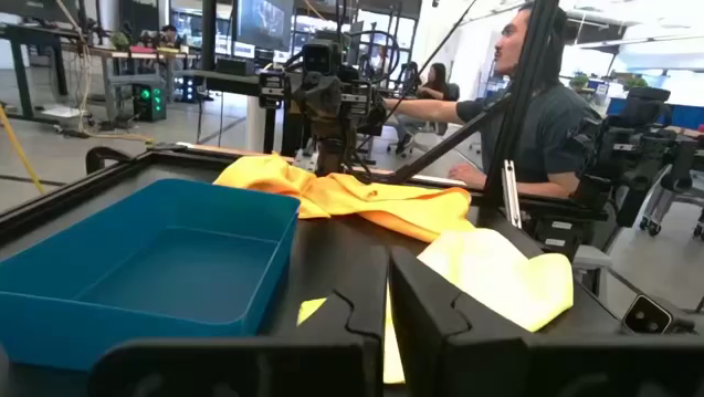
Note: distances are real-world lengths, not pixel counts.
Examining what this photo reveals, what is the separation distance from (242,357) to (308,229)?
20.54 inches

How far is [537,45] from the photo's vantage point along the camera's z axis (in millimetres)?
679

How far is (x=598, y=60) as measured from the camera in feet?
13.495

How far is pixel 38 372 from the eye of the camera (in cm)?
26.2

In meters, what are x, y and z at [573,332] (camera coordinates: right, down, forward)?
(0.253, 0.153, 0.400)

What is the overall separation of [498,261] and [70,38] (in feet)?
16.920

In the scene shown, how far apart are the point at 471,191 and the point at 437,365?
31.38 inches

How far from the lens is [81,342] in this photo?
10.06 inches

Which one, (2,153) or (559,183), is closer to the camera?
(559,183)

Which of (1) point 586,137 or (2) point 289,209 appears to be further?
(1) point 586,137

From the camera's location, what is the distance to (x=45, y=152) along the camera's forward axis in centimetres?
328.2

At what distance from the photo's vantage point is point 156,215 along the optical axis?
46.2cm

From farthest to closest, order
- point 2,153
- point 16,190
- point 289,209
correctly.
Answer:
point 2,153 → point 16,190 → point 289,209

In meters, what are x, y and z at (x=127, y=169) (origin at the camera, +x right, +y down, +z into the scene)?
(-0.414, -0.053, 0.659)

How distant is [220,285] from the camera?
391 mm

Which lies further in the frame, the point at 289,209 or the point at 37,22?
the point at 37,22

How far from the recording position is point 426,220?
23.99 inches

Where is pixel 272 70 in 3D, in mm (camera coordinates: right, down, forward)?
(-143, -230, 644)

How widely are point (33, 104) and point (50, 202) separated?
194.14 inches

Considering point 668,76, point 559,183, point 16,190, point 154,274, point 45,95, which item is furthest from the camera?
point 45,95

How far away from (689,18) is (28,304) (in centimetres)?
528.9

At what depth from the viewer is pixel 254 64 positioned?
4.620 ft

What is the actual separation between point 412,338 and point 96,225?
39.2cm
